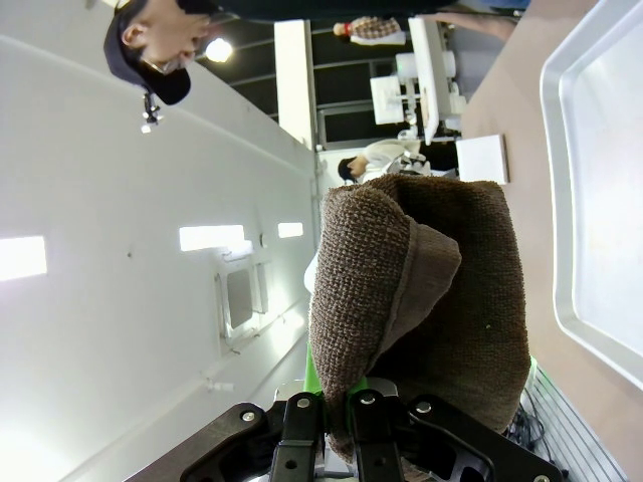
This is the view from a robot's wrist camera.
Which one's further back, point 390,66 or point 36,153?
point 390,66

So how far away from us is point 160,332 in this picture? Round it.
7 feet

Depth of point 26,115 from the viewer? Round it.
4 feet

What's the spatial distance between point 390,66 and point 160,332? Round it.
17 feet

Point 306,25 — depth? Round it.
18 feet

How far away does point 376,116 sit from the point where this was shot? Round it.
16 feet

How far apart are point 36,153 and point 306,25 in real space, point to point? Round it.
18 feet

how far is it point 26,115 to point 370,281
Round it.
7 feet

